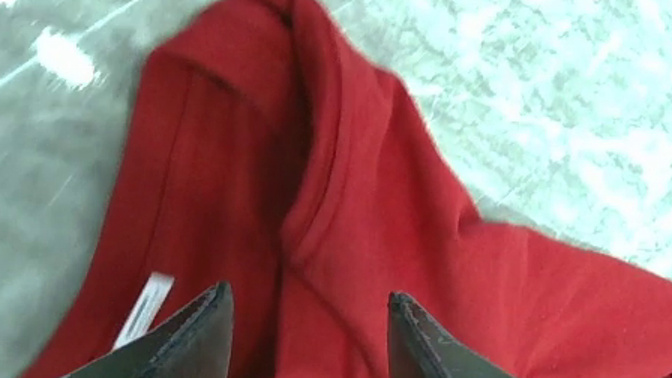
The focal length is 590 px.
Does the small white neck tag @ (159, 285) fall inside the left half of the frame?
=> Yes
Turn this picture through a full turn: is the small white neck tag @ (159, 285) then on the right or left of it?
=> Left
